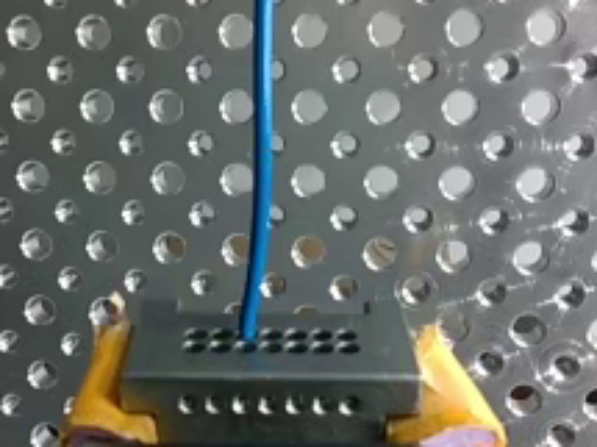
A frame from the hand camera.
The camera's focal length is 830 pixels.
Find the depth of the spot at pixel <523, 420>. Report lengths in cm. 24
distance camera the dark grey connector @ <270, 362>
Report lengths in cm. 12
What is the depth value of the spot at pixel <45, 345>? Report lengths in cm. 25
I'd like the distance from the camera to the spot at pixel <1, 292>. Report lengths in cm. 25
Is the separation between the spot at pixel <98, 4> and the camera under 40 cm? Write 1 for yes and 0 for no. 1
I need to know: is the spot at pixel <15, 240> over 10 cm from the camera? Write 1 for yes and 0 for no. 1
